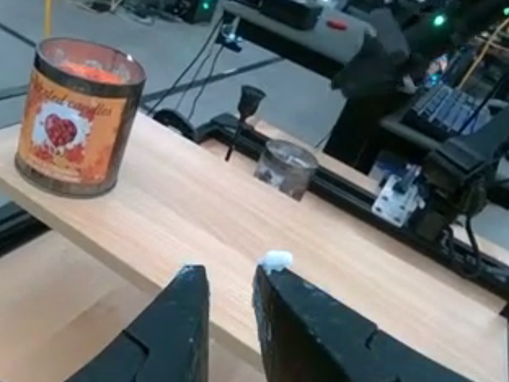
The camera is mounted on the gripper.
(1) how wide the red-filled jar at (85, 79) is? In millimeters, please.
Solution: 71 mm
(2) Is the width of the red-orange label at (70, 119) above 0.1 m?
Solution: no
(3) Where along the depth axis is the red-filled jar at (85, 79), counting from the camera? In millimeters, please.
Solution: 327 mm
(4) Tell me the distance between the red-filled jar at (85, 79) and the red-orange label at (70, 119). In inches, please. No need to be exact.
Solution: 1 in
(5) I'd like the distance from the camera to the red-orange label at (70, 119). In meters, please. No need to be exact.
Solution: 0.34 m
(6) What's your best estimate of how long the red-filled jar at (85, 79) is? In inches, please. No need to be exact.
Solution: 4 in
